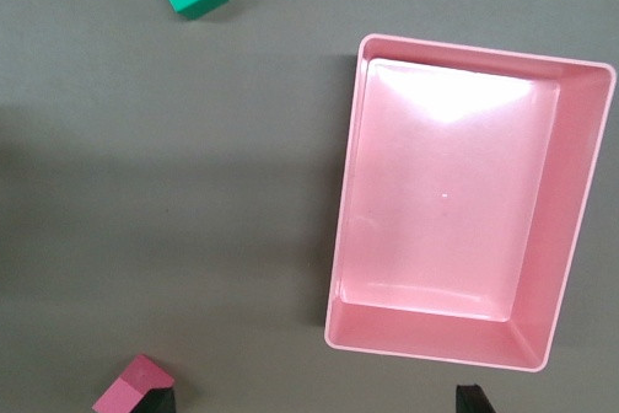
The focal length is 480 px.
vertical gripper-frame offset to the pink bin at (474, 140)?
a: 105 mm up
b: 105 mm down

a

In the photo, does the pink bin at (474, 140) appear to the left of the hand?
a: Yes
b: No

b

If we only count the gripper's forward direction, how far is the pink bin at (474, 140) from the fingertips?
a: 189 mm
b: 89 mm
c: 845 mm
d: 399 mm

d

